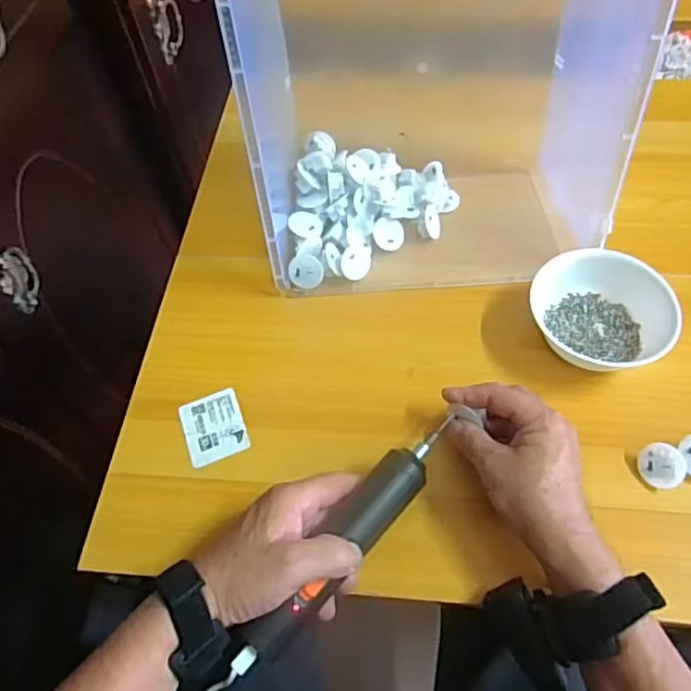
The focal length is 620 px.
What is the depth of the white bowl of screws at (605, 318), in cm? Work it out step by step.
Opposite edges: (530, 312), (682, 312)
Real size ≈ 13.5 cm
Apparent size = 682 - 530 = 152 px
Distance = focal length · real size / apparent size = 620 · 13.5 / 152 = 55.1 cm
